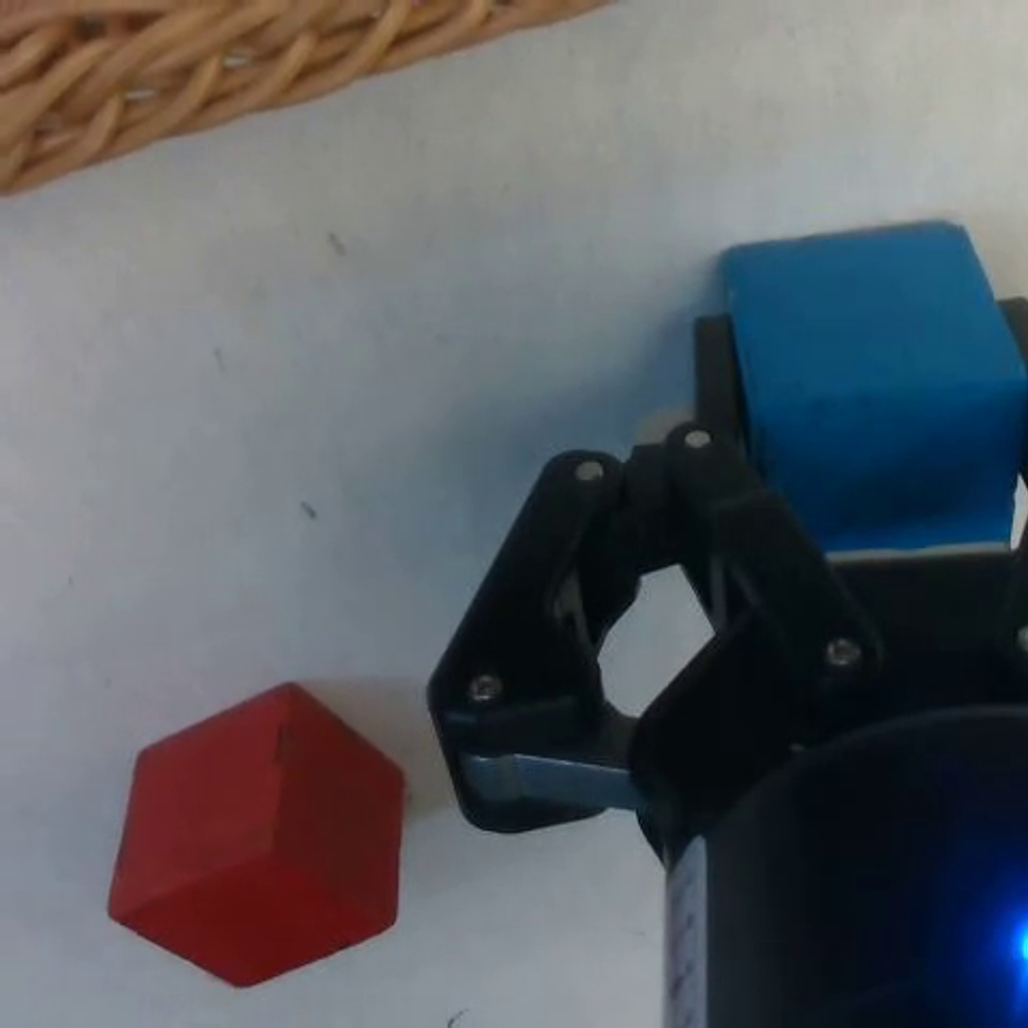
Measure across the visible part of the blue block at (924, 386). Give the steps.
Physical span ≈ 4.5 cm
Endpoints: (749, 408), (1023, 375)
Span in pixels = √((1023 - 749)² + (408 - 375)²) = 276 px
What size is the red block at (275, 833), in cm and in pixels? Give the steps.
Physical span ≈ 7.9 cm
Endpoints: (109, 909), (402, 776)
Span in pixels = √((402 - 109)² + (909 - 776)²) = 322 px
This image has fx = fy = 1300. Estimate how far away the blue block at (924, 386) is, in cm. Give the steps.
Distance = focal length × physical span / span in pixels = 1300 × 4.5 / 276 = 21.2 cm
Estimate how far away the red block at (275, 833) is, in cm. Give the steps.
Distance = focal length × physical span / span in pixels = 1300 × 7.9 / 322 = 31.9 cm
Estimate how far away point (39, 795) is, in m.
0.351
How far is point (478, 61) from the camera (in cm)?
22.5
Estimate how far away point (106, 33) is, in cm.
16.1
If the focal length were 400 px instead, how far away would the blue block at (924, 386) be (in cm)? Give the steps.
Distance = focal length × physical span / span in pixels = 400 × 4.5 / 276 = 6.5 cm
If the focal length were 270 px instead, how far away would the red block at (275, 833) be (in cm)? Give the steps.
Distance = focal length × physical span / span in pixels = 270 × 7.9 / 322 = 6.6 cm
